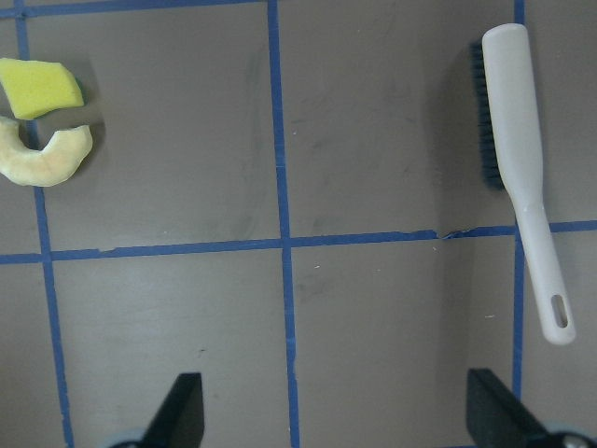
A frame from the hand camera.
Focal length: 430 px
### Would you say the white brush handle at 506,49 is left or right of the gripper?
right

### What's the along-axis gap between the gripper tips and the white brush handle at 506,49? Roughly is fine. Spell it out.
twenty-two centimetres

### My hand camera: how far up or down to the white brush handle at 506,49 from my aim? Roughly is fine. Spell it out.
up by nineteen centimetres

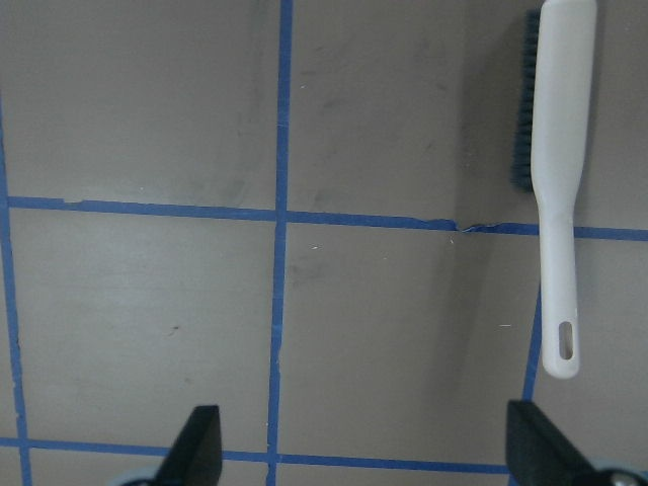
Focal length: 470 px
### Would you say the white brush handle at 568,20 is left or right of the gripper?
right

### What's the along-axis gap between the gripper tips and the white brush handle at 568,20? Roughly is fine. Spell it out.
eighteen centimetres

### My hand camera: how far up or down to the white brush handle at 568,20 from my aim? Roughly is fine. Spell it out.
up by twenty centimetres

